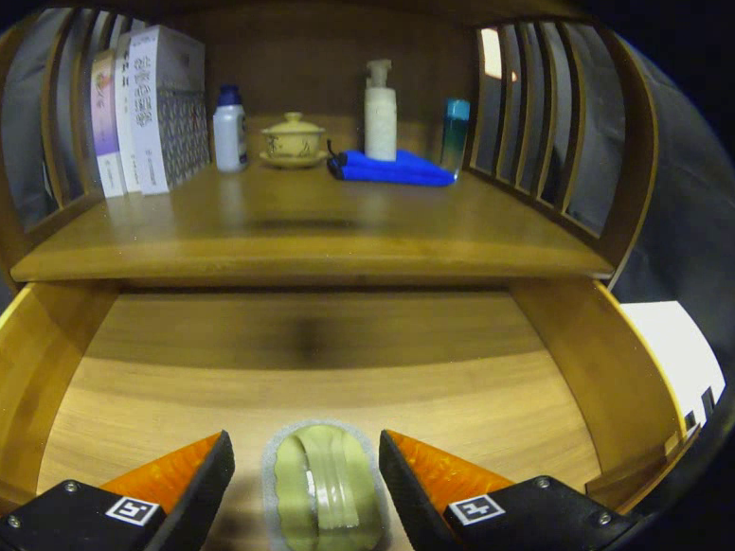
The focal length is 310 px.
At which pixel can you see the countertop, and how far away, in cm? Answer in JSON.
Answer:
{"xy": [306, 228], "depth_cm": 20.3}

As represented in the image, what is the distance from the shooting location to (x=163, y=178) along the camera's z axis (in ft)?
0.846

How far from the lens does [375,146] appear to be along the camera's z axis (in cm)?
38.6

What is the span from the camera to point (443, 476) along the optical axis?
89mm

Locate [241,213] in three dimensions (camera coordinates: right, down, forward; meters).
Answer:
(-0.094, -0.057, 0.220)

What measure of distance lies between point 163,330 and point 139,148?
223 mm

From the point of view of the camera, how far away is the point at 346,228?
209mm

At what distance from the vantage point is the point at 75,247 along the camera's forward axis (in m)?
0.158

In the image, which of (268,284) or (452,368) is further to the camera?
(268,284)

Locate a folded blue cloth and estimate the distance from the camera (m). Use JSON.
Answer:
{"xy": [397, 169], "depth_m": 0.338}

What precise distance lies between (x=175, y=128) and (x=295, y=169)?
0.159 m

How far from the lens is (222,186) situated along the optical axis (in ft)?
0.943

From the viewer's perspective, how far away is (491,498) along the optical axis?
0.064m

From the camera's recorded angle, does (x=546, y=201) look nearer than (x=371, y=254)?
No

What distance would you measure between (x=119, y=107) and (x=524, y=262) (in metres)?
0.415

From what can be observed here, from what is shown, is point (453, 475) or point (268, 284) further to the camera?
point (268, 284)

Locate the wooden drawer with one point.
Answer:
(570, 360)

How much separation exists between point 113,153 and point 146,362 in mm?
270

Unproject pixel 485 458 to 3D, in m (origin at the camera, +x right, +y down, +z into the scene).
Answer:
(0.099, 0.151, 0.183)

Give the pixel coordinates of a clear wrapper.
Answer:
(325, 493)

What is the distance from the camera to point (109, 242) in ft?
0.551

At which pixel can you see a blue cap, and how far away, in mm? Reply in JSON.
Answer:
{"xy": [230, 96], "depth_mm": 280}

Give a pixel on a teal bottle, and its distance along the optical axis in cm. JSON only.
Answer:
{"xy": [455, 132], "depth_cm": 38.8}
